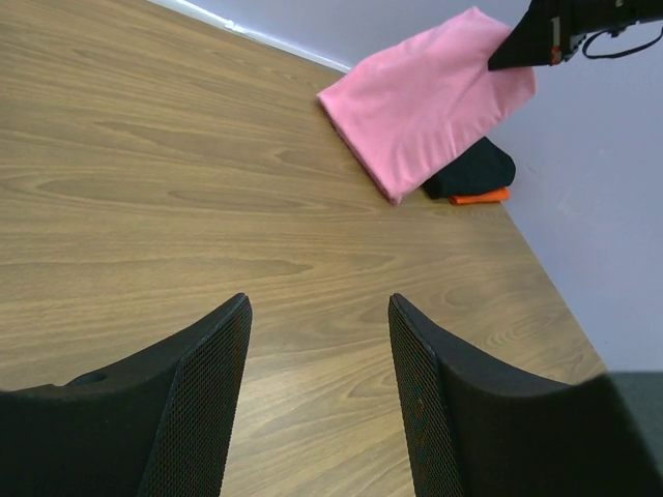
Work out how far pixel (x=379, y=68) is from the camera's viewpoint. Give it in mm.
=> About 563 mm from the camera.
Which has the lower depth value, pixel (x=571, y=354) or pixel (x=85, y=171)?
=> Pixel (x=85, y=171) sits closer.
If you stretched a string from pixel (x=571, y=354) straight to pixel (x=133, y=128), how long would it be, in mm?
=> It comes to 700 mm.
